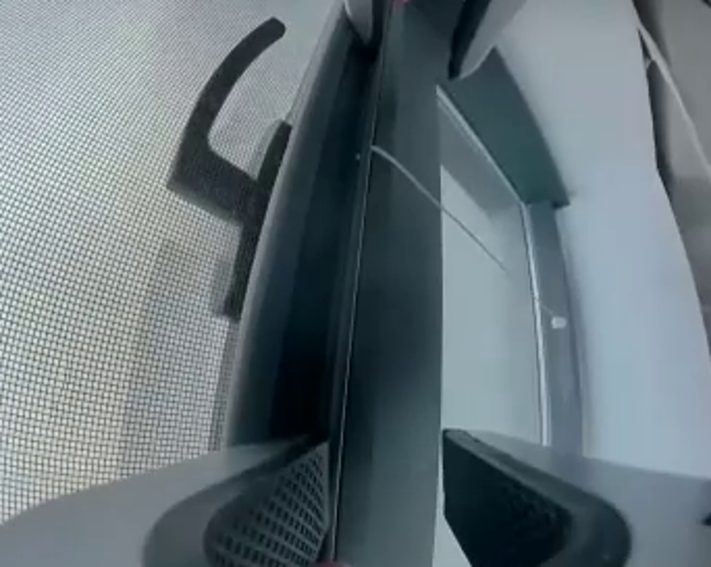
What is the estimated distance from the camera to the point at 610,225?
64.7 cm

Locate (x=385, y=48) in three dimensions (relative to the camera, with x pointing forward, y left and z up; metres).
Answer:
(0.185, -0.018, 0.160)

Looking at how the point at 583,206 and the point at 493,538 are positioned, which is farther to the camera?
the point at 583,206

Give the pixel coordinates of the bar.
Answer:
(389,385)

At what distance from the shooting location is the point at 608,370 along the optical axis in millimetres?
537

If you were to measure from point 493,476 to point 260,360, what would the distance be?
0.089 m

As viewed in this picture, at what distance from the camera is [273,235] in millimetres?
126

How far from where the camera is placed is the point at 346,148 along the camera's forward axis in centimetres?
15.8

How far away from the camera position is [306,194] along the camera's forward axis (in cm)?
13.9

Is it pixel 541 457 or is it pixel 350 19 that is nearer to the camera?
pixel 541 457

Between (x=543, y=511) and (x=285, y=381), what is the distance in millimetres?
95

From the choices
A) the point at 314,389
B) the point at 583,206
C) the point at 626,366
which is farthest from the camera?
the point at 583,206

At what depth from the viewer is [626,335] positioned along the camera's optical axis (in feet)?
1.754

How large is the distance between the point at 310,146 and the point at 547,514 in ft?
0.540

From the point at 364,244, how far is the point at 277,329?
5.5 cm

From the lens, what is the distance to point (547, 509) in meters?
0.058

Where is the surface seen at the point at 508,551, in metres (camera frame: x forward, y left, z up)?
(0.070, -0.044, -0.081)

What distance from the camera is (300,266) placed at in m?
0.131
